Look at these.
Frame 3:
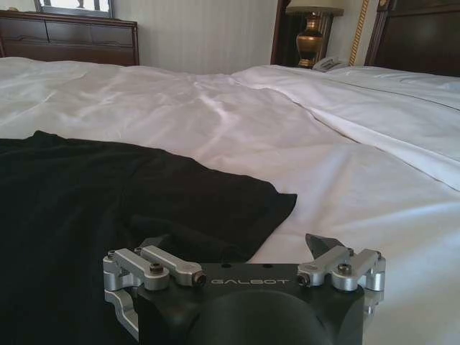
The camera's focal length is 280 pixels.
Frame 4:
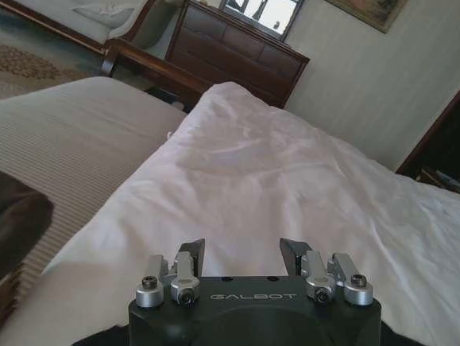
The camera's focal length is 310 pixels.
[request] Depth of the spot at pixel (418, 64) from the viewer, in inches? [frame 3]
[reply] 57.2
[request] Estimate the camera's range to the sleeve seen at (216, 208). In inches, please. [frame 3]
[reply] 10.9
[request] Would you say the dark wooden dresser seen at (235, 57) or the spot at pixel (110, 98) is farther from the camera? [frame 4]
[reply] dark wooden dresser seen at (235, 57)
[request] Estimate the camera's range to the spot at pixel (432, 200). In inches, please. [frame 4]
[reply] 49.7
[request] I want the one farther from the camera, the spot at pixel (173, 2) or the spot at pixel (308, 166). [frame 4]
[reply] spot at pixel (173, 2)
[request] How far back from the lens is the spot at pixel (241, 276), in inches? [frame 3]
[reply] 5.0
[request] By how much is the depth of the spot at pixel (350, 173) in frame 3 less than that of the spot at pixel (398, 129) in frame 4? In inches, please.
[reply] 109.2
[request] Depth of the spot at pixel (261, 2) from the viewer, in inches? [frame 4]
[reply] 108.2
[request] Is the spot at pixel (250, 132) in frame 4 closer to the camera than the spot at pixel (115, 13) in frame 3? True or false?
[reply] true
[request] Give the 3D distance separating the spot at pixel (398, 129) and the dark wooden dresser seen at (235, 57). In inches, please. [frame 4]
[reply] 71.4
